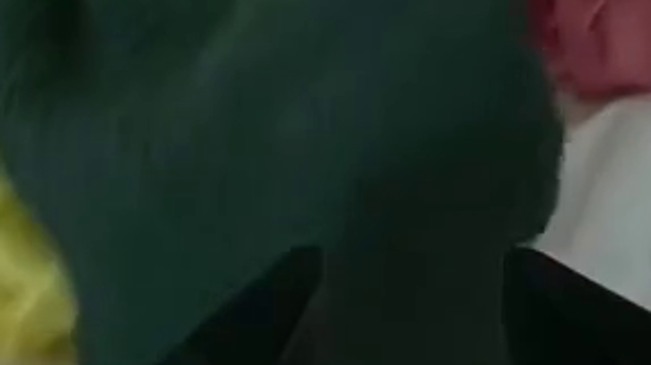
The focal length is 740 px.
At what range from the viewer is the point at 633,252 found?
34.0cm

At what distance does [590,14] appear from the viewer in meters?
0.379

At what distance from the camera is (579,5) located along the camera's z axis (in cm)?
38.0

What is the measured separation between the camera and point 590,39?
38.3 cm

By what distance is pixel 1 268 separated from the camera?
0.322 meters

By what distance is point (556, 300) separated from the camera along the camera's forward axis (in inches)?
3.41

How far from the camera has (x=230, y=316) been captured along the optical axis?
0.272 feet
